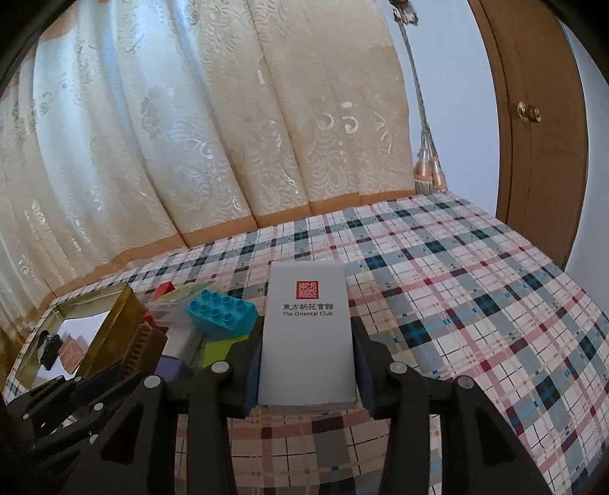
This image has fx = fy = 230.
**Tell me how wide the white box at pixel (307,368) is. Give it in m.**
approximately 0.040 m

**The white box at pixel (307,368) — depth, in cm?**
approximately 9.1 cm

